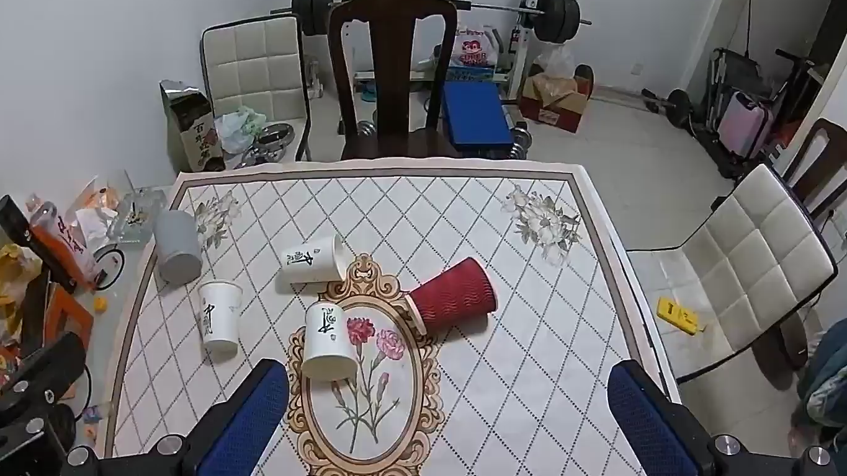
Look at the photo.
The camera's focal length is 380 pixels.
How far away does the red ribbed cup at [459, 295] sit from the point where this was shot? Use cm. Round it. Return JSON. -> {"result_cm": 51}
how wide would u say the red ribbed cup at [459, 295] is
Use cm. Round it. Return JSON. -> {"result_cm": 7}
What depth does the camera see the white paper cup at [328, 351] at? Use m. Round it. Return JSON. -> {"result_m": 0.44}
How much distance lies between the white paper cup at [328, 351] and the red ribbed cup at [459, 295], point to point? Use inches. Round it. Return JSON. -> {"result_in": 7}
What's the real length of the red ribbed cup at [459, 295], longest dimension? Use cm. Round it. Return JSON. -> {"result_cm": 11}
